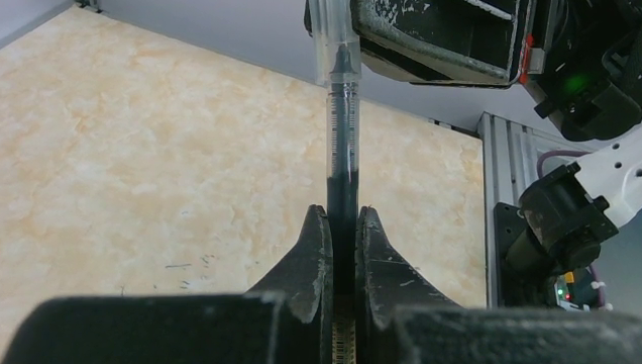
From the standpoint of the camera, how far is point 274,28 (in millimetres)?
730

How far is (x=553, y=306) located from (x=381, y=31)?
47.5 cm

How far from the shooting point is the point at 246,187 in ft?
1.761

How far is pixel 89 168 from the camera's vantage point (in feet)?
1.675

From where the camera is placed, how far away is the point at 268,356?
3.4 centimetres

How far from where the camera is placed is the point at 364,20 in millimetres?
118

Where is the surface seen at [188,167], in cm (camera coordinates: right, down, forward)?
(-16.1, -1.8, 54.0)

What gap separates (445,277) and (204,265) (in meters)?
0.269

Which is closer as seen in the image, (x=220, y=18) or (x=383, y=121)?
(x=383, y=121)

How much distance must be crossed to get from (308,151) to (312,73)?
0.194 m

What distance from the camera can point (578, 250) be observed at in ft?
1.372

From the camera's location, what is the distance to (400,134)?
26.16 inches

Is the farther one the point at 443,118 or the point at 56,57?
the point at 443,118

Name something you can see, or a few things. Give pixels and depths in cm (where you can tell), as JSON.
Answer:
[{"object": "clear cap", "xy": [328, 0]}, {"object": "thin dark pen", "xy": [342, 152], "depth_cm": 12.7}]

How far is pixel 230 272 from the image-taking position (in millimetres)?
459

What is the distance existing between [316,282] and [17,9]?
0.787 metres

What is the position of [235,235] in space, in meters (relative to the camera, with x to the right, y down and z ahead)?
(-0.093, 0.058, 0.489)

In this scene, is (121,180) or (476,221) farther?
(476,221)
